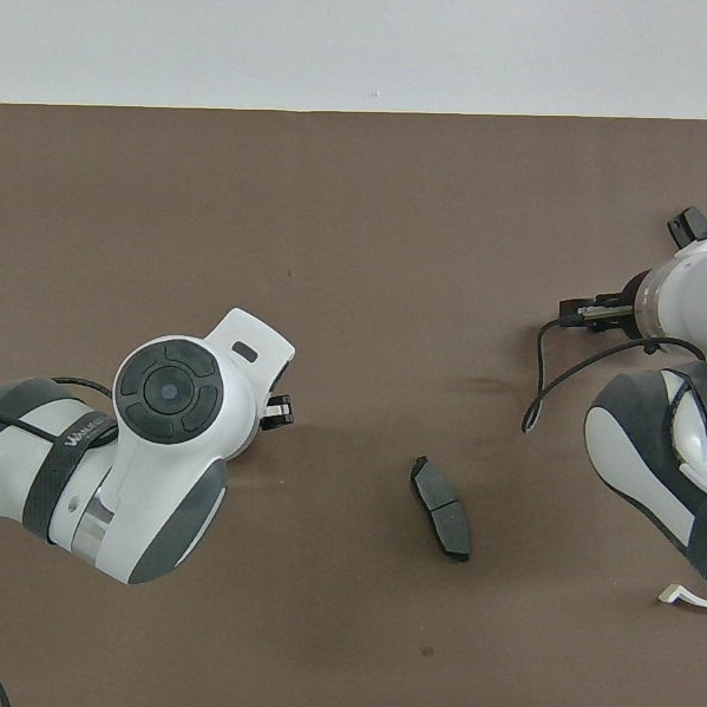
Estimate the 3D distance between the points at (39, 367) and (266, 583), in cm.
34.3
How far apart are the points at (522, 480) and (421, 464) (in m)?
0.110
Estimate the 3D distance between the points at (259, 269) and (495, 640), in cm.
47.5
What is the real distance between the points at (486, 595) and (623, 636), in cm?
15.0
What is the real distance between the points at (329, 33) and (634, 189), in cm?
39.7
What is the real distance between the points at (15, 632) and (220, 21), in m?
0.727
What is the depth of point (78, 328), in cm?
89.4
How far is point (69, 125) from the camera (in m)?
0.927
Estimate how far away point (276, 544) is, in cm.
86.3
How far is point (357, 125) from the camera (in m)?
0.928
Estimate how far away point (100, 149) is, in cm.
92.3
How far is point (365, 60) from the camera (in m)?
0.942
